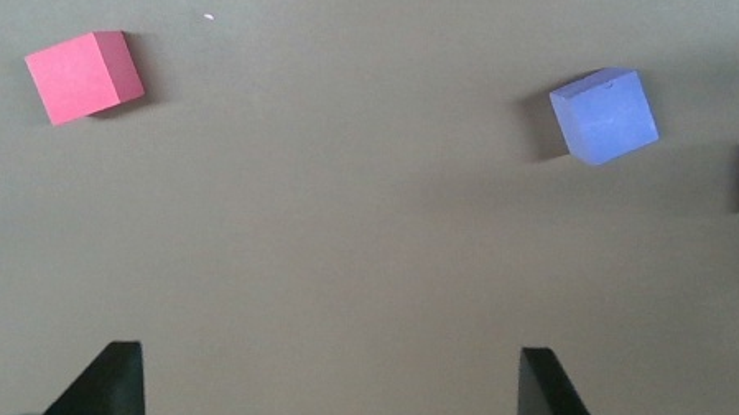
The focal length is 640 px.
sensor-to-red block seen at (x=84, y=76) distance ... 19.9 in.
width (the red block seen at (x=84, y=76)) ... 3.2 in.
